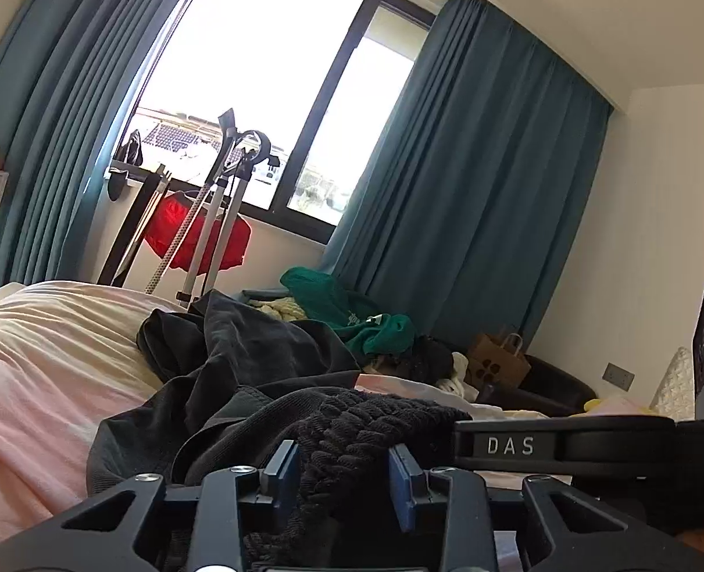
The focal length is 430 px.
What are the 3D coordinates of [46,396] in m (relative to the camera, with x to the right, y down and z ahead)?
(-0.323, 0.105, 0.362)

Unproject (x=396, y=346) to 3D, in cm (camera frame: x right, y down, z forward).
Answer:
(17.9, 23.9, 171.6)

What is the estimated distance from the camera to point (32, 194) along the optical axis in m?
1.538

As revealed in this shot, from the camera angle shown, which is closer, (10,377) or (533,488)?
(533,488)

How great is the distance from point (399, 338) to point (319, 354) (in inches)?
44.69

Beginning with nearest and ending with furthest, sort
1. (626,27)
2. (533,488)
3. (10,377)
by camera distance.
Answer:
1. (533,488)
2. (10,377)
3. (626,27)

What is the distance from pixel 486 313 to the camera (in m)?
2.349

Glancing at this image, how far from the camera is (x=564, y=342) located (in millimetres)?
2240

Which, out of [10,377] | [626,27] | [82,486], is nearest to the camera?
[82,486]

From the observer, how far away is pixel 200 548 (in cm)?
6.1

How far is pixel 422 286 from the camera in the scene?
2.193 meters

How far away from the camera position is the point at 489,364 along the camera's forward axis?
210.5cm

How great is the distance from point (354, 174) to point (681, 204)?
172.6 cm

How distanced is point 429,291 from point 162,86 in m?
1.752

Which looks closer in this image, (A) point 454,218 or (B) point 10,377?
(B) point 10,377

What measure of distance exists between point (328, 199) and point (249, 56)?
891 millimetres

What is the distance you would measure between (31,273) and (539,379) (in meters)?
2.554

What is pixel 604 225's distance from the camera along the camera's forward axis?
219.9cm

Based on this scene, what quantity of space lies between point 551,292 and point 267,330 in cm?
227.8

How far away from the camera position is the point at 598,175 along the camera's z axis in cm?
235.4

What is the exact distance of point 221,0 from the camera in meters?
1.878

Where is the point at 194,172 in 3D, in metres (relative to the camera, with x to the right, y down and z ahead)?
(-0.780, -0.585, 2.026)
